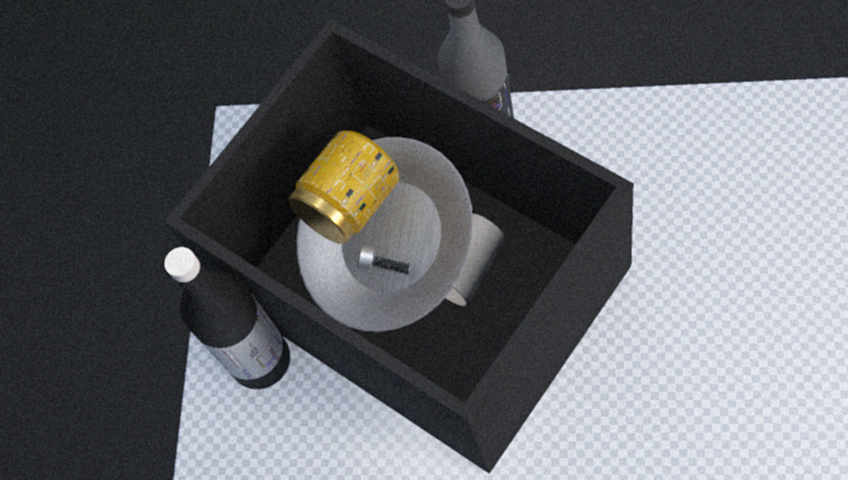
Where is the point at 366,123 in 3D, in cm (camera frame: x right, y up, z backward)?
(-7.4, 15.0, -158.7)

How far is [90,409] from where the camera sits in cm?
226.1

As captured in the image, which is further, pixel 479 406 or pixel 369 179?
pixel 369 179

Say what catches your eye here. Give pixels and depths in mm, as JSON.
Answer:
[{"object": "plate", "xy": [402, 233], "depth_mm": 1402}, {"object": "jar", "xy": [344, 186], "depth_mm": 1331}]

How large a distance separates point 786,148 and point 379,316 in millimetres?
541

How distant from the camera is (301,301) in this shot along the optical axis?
49.80 inches

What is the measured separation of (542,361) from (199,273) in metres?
0.377

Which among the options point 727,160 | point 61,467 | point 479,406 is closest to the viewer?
point 479,406

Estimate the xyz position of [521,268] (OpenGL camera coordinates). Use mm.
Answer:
(117, -34, -1480)

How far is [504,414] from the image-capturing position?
1.302 metres

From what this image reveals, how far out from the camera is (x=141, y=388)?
2263 millimetres

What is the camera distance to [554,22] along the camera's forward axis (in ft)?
8.065

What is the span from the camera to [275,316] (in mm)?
1394

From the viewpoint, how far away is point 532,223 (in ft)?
4.928

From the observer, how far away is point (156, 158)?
2461 mm

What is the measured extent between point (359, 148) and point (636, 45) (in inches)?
47.36

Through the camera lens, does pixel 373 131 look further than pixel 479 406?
Yes

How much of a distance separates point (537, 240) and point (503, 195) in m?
0.068
